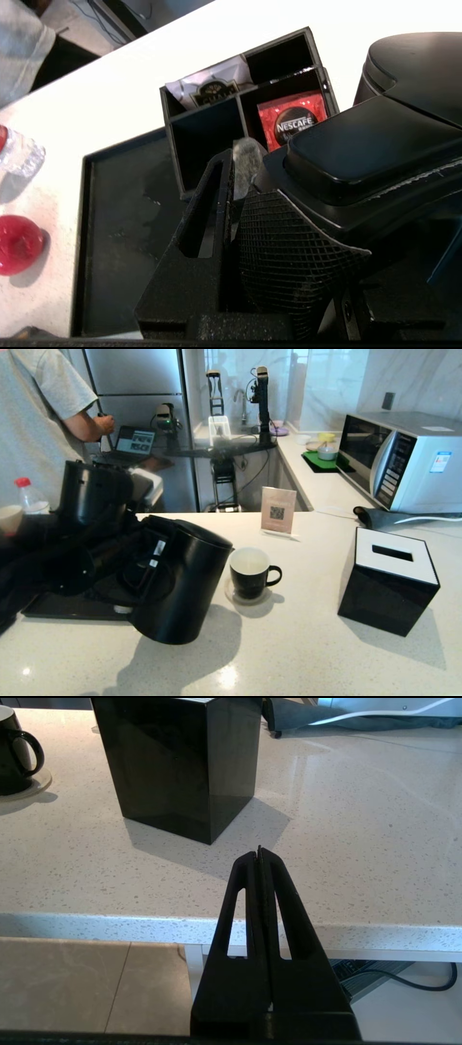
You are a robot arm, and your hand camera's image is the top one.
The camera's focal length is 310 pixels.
Roughly how far is the surface at (334, 141) from the divided box @ (237, 115) in the actual scene (mm)? Answer: 265 mm
Is the surface at (262, 33) in excess of 1100 mm from the lens? (yes/no) Answer: no
Please tell me the depth of the surface at (320, 244) as seen from the camera. I need it in mm. Answer: 72 mm
From this vantage point, how far off is the surface at (129, 124) (mm)? Answer: 486 mm
